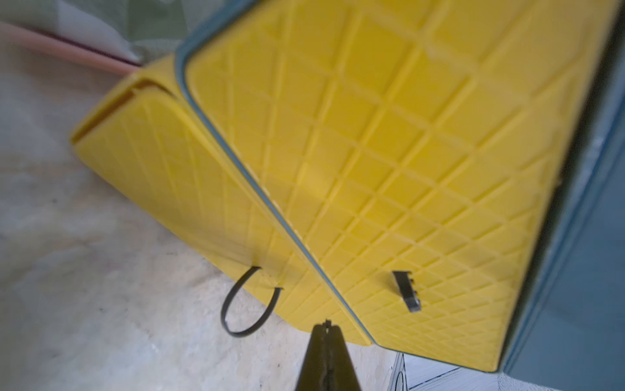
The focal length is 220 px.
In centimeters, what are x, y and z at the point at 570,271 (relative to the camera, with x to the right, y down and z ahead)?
(7.0, 1.7, 6.1)

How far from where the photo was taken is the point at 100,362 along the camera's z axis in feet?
0.294

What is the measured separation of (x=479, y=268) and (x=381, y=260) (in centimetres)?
3.1

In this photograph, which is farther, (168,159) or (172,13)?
(172,13)

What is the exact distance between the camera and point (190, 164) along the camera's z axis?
2.83 inches

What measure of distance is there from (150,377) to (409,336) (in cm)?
13.6

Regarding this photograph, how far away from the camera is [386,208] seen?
0.064m

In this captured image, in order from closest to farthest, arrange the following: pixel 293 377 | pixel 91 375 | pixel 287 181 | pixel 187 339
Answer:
1. pixel 287 181
2. pixel 91 375
3. pixel 187 339
4. pixel 293 377

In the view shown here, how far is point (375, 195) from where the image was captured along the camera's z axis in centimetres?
6.2

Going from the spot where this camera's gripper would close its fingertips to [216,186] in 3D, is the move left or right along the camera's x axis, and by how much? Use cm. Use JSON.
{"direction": "left", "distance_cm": 3.6}

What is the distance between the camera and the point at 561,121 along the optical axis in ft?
0.131

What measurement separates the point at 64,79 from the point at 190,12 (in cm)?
5.8

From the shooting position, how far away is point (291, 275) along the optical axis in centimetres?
11.4

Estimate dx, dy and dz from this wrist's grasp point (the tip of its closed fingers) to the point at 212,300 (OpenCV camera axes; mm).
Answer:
(-66, 4, 39)

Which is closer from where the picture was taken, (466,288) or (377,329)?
(466,288)

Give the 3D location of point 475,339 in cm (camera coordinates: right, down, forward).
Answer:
(7.7, 6.1, 10.8)

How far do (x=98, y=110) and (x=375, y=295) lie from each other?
0.122 meters

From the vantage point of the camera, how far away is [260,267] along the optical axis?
0.385 ft

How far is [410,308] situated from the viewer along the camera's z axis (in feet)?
0.300

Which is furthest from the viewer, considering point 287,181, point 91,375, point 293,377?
point 293,377

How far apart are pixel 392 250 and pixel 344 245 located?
1.7cm

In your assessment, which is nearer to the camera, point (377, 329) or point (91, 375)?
point (91, 375)

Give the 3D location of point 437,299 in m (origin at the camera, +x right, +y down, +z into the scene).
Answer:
(0.049, 0.037, 0.092)

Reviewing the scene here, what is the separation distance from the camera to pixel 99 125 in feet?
0.233

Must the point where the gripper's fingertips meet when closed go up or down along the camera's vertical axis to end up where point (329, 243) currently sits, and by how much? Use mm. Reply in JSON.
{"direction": "up", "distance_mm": 37}

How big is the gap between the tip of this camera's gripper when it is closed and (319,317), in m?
0.058

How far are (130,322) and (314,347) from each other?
87 mm
